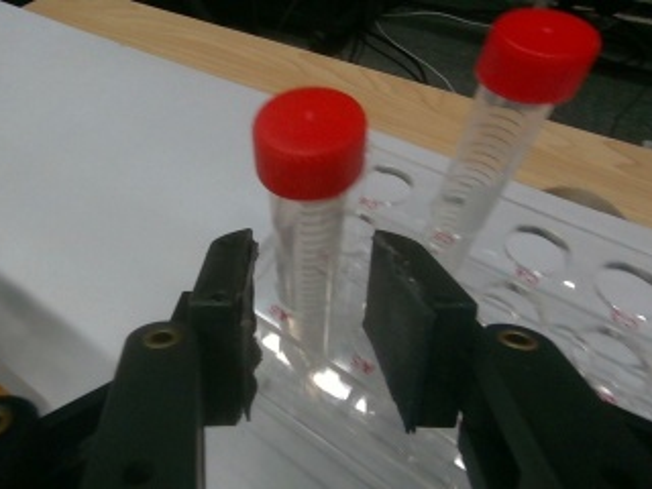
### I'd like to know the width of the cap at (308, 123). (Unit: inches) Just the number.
0.8

